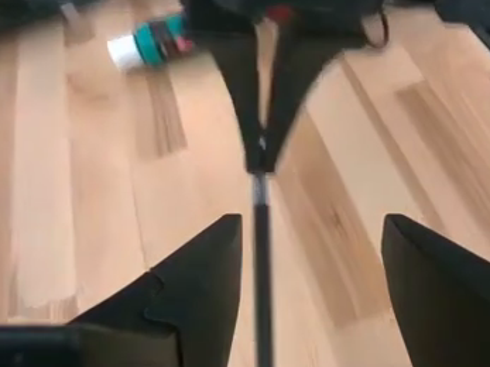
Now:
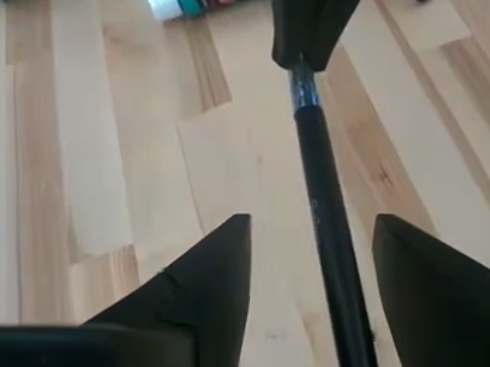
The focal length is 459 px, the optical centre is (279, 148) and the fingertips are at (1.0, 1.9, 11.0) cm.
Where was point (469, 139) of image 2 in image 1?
[422, 181]
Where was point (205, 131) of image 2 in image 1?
[159, 177]
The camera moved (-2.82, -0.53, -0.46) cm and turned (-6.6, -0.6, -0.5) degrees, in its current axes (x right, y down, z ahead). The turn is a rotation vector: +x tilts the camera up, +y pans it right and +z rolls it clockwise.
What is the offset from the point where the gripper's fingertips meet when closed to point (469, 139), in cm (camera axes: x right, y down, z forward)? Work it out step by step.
In image 1: (422, 181)
Lens distortion: small
Without the rotation = (422, 181) rotated by (6.6, 0.6, 0.5) degrees = (427, 129)
Disparity in x = 427 − 469 = -42 px
Pixels from centre = 427 − 279 = 148 px
Depth = (focal length × move right − pixels from centre × move ahead) ÷ disparity = (459 × (-2.82) − 148 × (-0.46)) ÷ (-42) = (-1294.38 − (-68.08)) ÷ (-42) = -1226.3 ÷ (-42) = 29.2 cm
Right of the camera = (x − centre x) × depth ÷ focal length = (469 − 279) × 29.2 ÷ 459 = 12.1 cm
Down from the camera = (y − centre y) × depth ÷ focal length = (139 − 148) × 29.2 ÷ 459 = -0.6 cm
From the fingertips = (right, down, depth) − fingertips = (12.1, -0.6, 29.2) − (1.0, 1.9, 11.0) = (11.1, -2.5, 18.2) cm
Would closing now pinch that exact spot? no
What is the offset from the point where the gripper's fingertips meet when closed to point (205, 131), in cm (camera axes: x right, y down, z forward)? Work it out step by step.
In image 1: (159, 177)
Lens distortion: small
Without the rotation = (159, 177) rotated by (6.6, 0.6, 0.5) degrees = (164, 123)
Disparity in x = 164 − 205 = -41 px
Pixels from centre = 164 − 279 = -115 px
Depth = (focal length × move right − pixels from centre × move ahead) ÷ disparity = (459 × (-2.82) − (-115) × (-0.46)) ÷ (-41) = (-1294.38 − 52.9) ÷ (-41) = -1347.28 ÷ (-41) = 32.9 cm
Right of the camera = (x − centre x) × depth ÷ focal length = (205 − 279) × 32.9 ÷ 459 = -5.3 cm
Down from the camera = (y − centre y) × depth ÷ focal length = (131 − 148) × 32.9 ÷ 459 = -1.2 cm
From the fingertips = (right, down, depth) − fingertips = (-5.3, -1.2, 32.9) − (1.0, 1.9, 11.0) = (-6.3, -3.1, 21.9) cm
Would closing now pinch that exact spot? no
